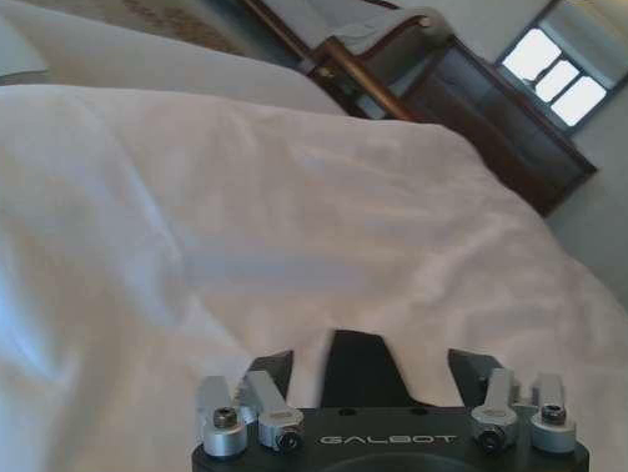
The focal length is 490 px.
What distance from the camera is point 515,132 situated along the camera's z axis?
2760mm

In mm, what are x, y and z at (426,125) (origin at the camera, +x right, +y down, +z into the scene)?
(281, -275, 1221)

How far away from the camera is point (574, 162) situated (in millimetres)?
2658

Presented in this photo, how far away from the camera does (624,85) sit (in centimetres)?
286.1

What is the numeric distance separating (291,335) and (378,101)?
1423mm

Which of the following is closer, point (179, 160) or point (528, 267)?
point (179, 160)

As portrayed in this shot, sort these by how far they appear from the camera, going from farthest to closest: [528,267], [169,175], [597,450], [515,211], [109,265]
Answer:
[515,211], [528,267], [597,450], [169,175], [109,265]

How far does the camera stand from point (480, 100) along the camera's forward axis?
2811 mm

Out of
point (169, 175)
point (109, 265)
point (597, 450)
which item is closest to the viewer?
point (109, 265)

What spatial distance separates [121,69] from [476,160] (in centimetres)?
98.1

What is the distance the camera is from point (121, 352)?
0.222 m

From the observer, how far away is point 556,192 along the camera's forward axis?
2720 mm

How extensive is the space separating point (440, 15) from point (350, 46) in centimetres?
53.3

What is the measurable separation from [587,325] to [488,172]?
0.635 meters

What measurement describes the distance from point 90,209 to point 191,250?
5.8cm

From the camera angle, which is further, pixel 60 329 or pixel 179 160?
pixel 179 160

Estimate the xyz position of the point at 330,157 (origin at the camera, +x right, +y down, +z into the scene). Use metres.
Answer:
(0.019, -0.086, 0.549)

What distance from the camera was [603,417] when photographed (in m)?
0.553

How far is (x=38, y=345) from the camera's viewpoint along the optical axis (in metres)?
0.193

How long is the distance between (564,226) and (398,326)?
3.203 metres

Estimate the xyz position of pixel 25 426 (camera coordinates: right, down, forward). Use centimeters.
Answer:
(-9.8, 6.5, 17.2)

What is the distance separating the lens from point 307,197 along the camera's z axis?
0.437 meters

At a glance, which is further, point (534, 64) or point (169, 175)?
point (534, 64)
